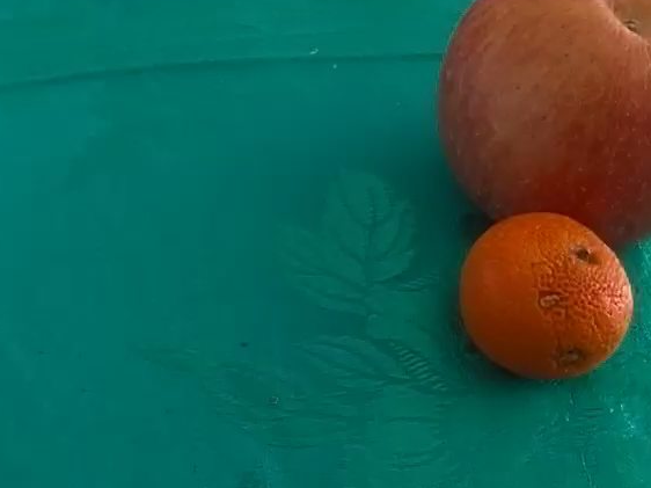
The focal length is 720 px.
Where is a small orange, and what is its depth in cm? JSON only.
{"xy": [543, 296], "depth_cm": 12.1}
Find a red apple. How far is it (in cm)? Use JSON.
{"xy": [583, 92], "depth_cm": 12.2}
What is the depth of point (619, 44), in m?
0.119
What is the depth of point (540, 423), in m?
0.131
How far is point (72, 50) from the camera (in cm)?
21.3
